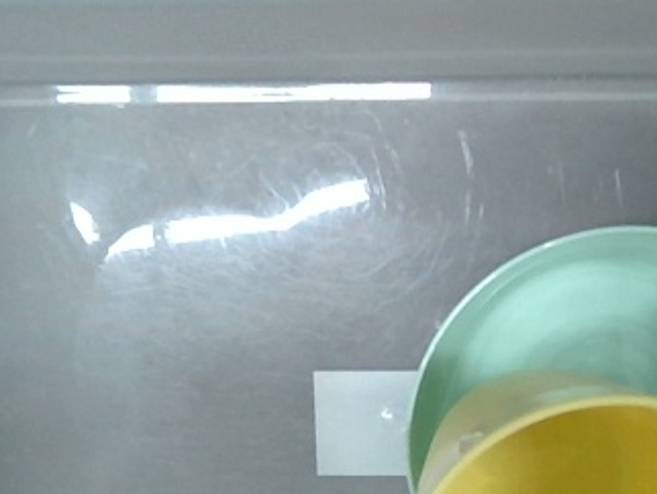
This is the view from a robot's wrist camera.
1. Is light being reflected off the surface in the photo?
Yes, there are bright reflections.
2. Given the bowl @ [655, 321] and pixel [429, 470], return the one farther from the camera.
the bowl @ [655, 321]
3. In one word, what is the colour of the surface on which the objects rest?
Grey.
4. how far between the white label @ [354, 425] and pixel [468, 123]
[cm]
10.5 centimeters
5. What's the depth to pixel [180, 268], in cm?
26.6 centimeters
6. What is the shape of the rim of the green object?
The visible part of its rim is curved, as if it were round.
